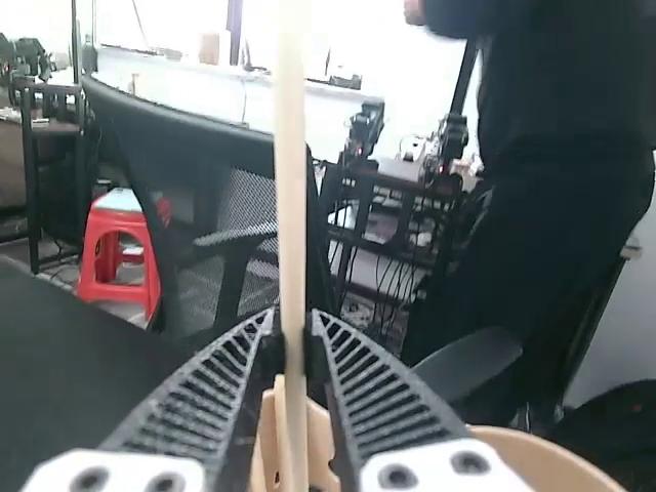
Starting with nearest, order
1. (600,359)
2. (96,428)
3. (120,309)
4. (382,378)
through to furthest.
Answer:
1. (382,378)
2. (96,428)
3. (600,359)
4. (120,309)

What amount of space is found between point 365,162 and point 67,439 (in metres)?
1.069

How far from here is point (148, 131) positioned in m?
0.534

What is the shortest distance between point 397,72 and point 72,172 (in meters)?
1.398

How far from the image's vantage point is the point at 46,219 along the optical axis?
6.833ft

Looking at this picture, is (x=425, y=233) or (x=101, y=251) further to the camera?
(x=101, y=251)

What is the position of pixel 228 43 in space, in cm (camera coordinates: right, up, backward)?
(-42.2, 87.5, -209.4)

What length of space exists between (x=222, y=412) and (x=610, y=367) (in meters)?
1.412

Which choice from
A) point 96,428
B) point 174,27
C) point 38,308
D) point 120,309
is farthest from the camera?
point 174,27

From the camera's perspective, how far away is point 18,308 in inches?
18.18

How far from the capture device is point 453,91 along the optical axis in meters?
1.657

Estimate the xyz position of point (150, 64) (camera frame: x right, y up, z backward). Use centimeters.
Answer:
(-80.8, 82.1, -219.7)

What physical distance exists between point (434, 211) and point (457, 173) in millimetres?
149

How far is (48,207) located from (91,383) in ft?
6.450

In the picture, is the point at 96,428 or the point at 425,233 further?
the point at 425,233

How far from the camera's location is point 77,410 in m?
0.358

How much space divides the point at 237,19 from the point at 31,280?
1843mm

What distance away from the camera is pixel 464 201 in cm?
121.1

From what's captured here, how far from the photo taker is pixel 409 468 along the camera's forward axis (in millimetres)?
74

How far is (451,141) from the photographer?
46.48 inches

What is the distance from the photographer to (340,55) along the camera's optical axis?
1855 mm

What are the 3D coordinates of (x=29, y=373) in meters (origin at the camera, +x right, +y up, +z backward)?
(-0.241, -0.111, -0.384)

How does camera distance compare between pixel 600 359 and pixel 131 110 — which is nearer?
pixel 131 110
